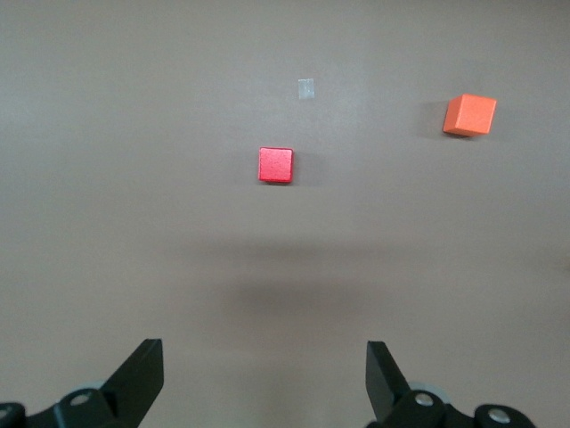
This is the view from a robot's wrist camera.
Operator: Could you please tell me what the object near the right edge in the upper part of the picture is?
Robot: An orange block
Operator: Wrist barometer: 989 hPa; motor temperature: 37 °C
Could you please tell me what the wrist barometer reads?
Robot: The wrist barometer reads 989 hPa.
Operator: Determine the distance from pixel <520, 138> to pixel <94, 29>. I need it in millimeters. Format: JSON
Robot: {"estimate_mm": 686}
Operator: What distance is there between the red block @ <276, 165> and pixel <41, 285> (millimeters)? Format: JSON
Robot: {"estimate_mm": 476}
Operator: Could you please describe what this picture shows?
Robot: Two black gripper fingers reach in from the bottom of the view over a plain greyish surface holding a red block, an orange block and a small pale square patch.
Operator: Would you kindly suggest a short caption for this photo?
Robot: Gripper above two colourful blocks
Operator: Depth estimate for the red block @ <276, 165>, please. I need it in millimeters. Format: JSON
Robot: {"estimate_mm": 509}
Operator: 900 mm — is pixel <477, 80> closer than that to the camera? Format: JSON
Robot: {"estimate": true}
